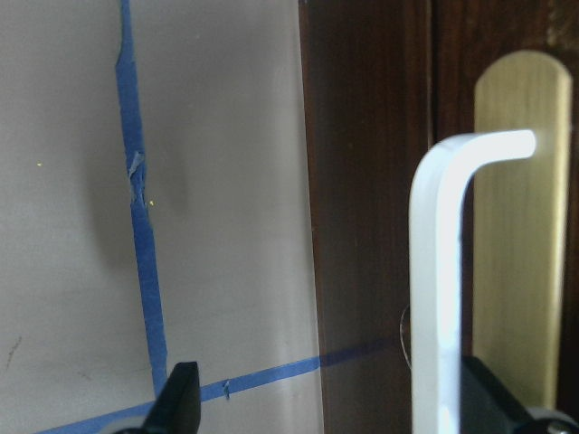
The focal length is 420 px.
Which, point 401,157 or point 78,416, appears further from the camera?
point 78,416

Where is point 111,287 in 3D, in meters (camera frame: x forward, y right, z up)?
(0.231, -0.099, -0.038)

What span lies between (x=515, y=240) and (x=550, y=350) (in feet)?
0.11

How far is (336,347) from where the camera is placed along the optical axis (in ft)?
0.85

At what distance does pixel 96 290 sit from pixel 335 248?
0.13m

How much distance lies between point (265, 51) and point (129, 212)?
12.0 centimetres

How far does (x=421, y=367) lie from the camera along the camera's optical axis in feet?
0.42

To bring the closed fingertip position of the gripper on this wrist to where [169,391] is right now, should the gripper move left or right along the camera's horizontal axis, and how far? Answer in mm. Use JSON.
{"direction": "left", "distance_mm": 48}

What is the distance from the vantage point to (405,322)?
0.635 feet

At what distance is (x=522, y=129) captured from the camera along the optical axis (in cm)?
11.9

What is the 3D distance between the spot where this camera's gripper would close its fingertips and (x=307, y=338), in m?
0.12

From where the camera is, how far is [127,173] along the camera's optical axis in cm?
22.5

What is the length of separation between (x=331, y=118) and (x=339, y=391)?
0.554ft

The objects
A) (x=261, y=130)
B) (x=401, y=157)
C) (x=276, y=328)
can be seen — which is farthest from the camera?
(x=276, y=328)

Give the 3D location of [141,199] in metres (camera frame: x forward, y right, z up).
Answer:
(0.230, -0.082, 0.011)

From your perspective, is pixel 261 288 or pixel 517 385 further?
pixel 261 288

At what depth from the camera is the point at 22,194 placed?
208mm

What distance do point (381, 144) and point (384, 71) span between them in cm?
3.1

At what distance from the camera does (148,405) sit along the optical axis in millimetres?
248

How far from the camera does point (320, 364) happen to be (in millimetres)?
290

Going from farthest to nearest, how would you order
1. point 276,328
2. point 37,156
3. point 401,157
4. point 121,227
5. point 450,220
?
point 276,328 > point 121,227 > point 37,156 > point 401,157 > point 450,220

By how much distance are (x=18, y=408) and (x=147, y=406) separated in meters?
0.07

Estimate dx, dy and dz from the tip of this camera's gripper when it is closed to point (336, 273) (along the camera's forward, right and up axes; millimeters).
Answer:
(86, 14, 25)

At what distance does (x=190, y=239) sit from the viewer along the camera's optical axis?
0.798 ft

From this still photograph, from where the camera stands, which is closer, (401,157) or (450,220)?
(450,220)

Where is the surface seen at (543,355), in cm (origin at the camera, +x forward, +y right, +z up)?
(12.2, 7.3, -4.0)

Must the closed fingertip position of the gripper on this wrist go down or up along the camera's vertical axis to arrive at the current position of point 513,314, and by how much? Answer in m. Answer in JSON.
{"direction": "up", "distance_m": 0.028}
